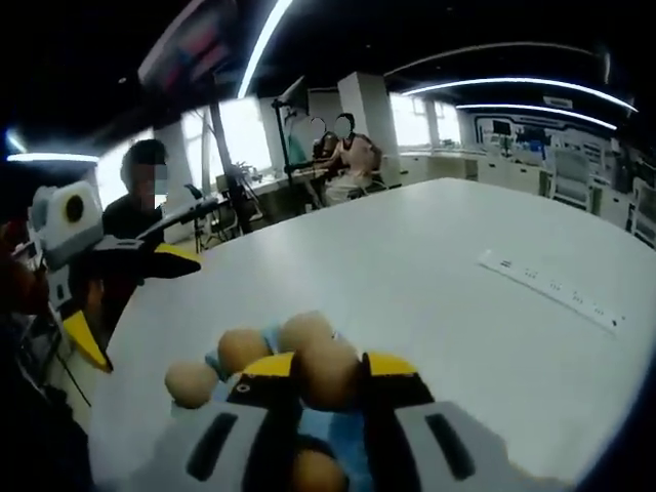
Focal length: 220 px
1. Tell me the distance from the viewpoint to the spot at pixel [188, 161].
10.6 ft
2. how far apart the spot at pixel [422, 108] and the spot at pixel [192, 175]
19.0 ft
3. Estimate how far from the lens the spot at pixel [358, 111] is.
11.0 ft
4. The spot at pixel [192, 175] is how far from the camera?
11.0 ft
5. Need to know if the spot at pixel [355, 97] is further from the camera than the spot at pixel [422, 108]. Reply YES or NO.
NO
6. The spot at pixel [383, 300] is how far from the camera?
0.7 ft
